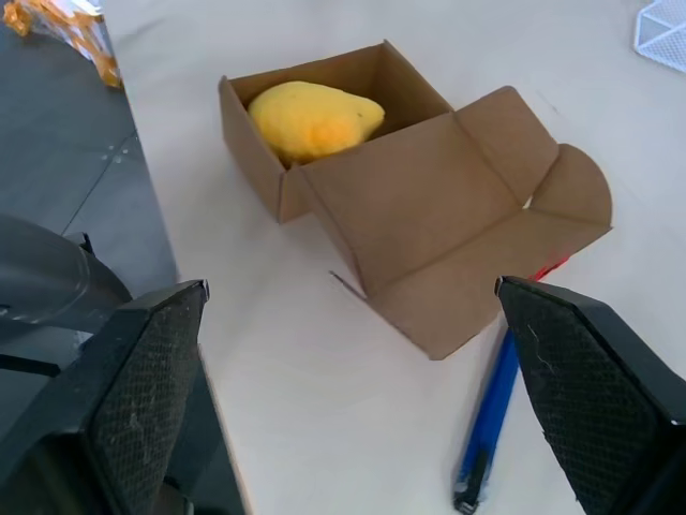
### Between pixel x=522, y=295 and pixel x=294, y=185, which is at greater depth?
pixel x=294, y=185

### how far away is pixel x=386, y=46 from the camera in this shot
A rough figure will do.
12 in

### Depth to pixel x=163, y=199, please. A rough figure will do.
11 in

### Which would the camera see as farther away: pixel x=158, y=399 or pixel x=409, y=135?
pixel x=409, y=135

